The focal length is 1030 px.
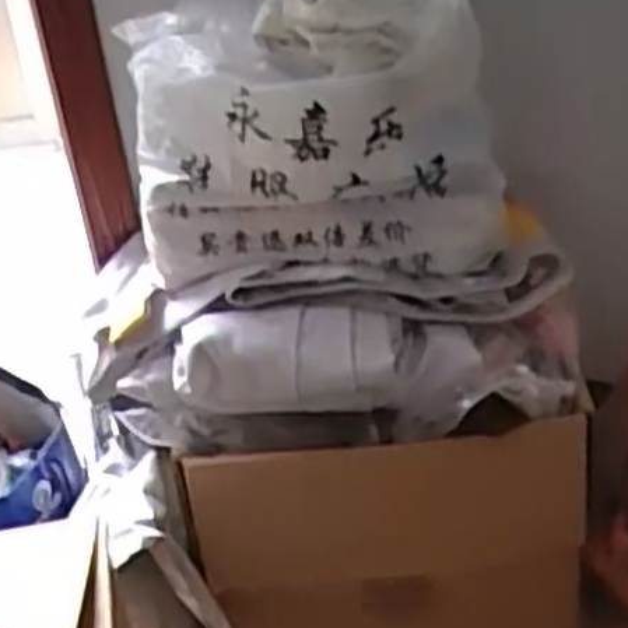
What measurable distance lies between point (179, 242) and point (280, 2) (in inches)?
10.63

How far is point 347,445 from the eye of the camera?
100.6 centimetres

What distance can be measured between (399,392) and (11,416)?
1.860 ft

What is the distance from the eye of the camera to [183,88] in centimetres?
100.4

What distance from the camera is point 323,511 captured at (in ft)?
3.347

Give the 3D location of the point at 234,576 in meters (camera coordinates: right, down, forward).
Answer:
(-0.082, 0.269, 1.050)

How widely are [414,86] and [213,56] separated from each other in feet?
0.764

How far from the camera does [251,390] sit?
99.8 cm

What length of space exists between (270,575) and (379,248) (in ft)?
1.151

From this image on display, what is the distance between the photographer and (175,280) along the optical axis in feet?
3.617

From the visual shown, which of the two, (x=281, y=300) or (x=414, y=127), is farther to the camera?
(x=281, y=300)

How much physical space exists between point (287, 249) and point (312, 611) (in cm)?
37.7

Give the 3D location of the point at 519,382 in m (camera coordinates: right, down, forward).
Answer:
(0.194, 0.065, 0.961)

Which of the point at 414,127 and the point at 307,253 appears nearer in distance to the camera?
the point at 414,127

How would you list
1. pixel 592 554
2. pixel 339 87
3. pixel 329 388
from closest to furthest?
1. pixel 339 87
2. pixel 329 388
3. pixel 592 554

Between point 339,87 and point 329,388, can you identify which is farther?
point 329,388

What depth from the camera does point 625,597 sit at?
1072 millimetres

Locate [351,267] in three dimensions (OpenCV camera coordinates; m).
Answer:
(0.038, -0.046, 1.035)

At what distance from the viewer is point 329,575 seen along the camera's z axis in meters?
1.033

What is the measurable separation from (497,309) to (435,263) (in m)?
0.080

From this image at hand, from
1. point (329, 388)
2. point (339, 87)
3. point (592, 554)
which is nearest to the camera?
point (339, 87)

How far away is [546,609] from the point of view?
1097 millimetres

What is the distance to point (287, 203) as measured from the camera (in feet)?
3.288
